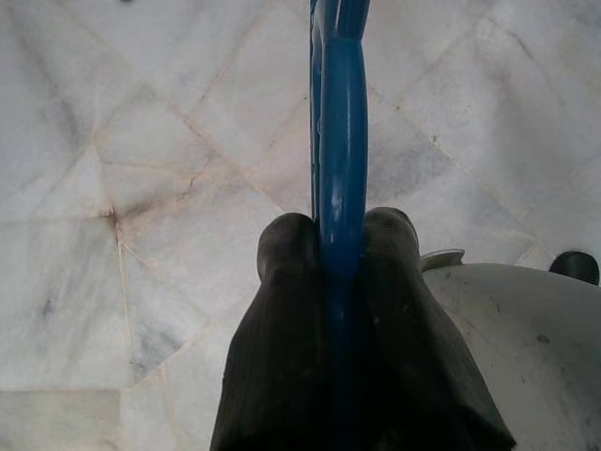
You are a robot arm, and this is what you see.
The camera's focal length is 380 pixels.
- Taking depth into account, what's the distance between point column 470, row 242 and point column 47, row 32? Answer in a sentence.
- The vector from point column 470, row 242 to point column 47, row 32 has a length of 80.1 cm.
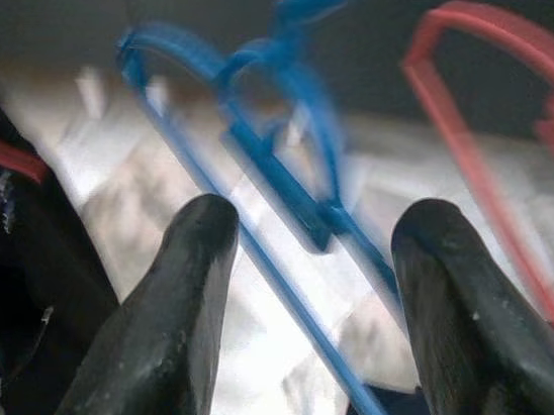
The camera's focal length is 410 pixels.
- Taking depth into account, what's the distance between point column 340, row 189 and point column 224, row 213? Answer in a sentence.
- The vector from point column 340, row 189 to point column 224, row 213 has a length of 3.1 cm.
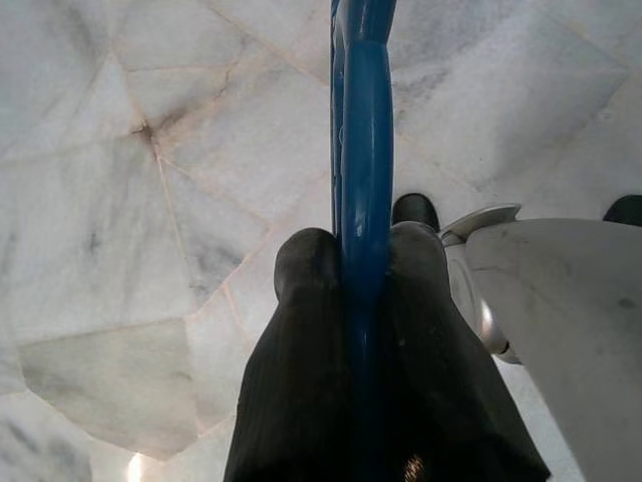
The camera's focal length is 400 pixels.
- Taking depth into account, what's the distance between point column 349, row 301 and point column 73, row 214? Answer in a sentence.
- The vector from point column 349, row 301 to point column 73, row 214 has a length of 74.2 cm.
